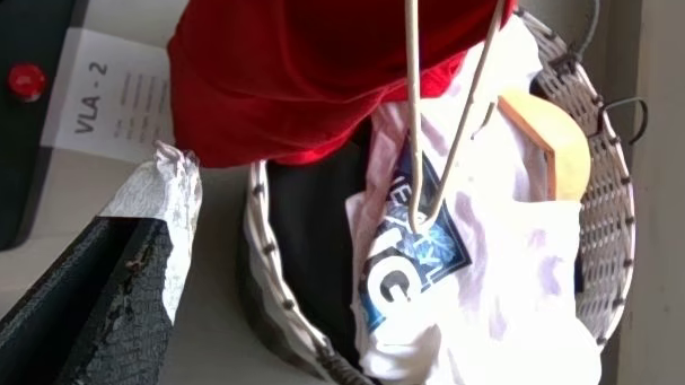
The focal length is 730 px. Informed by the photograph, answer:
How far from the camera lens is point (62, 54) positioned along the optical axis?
2.018 ft

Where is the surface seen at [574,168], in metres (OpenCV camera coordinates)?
(0.212, -0.021, 0.649)

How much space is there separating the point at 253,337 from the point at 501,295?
38.0 centimetres

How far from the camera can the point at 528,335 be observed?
58.1 centimetres

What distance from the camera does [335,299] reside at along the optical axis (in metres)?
0.568

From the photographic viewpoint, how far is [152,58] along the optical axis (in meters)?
0.635

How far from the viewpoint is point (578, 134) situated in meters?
0.660

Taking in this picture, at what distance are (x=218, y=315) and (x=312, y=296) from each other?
12.70 inches

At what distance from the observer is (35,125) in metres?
0.599

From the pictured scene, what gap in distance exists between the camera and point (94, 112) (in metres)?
0.612

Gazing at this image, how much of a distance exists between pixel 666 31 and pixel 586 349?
1.980 ft

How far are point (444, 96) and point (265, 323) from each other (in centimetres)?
34.0

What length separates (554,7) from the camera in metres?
1.143

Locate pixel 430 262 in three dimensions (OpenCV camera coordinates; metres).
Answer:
(0.072, 0.056, 0.581)

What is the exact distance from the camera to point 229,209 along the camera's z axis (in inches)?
34.97

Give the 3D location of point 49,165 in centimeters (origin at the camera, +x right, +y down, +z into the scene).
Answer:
(-22.5, -2.1, 59.6)

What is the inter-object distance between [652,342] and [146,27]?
69.6 cm

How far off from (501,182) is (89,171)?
13.36 inches
